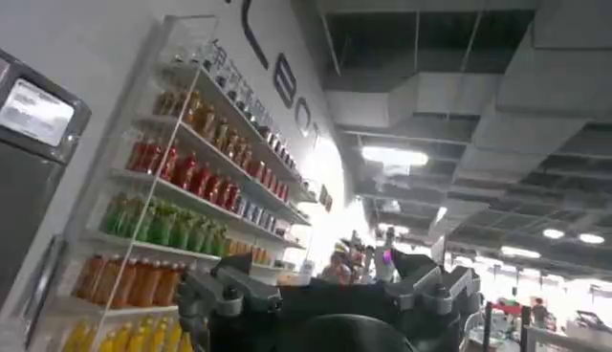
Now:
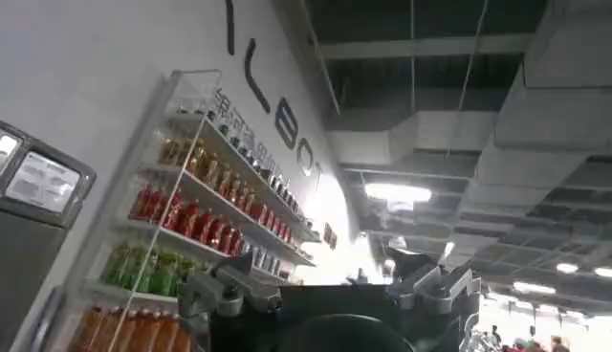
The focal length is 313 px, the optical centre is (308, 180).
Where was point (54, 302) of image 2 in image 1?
[56, 249]
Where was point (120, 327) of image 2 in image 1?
[121, 274]
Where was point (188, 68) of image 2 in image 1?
[183, 14]
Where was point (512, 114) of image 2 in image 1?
[516, 77]
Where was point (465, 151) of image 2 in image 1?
[464, 116]
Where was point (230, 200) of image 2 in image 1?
[228, 155]
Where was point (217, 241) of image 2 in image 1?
[215, 196]
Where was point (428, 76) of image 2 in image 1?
[433, 35]
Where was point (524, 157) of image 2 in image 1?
[523, 123]
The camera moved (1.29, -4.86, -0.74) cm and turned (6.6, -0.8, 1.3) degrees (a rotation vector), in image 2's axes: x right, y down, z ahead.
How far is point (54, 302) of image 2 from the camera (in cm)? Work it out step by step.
In image 1: (56, 249)
Lens distortion: small
With the camera's turn undone = (56, 249) rotated by (-6.6, 0.8, -1.3) degrees = (57, 293)
Parallax in y = 293 - 302 = -9 px, too small to triangulate
Estimated depth ≈ 137.0 cm
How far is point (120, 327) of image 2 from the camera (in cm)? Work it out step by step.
In image 1: (121, 274)
Lens distortion: small
With the camera's turn undone = (121, 274) rotated by (-6.6, 0.8, -1.3) degrees = (122, 318)
Parallax in y = 318 - 327 = -9 px, too small to triangulate
Estimated depth ≈ 136.1 cm
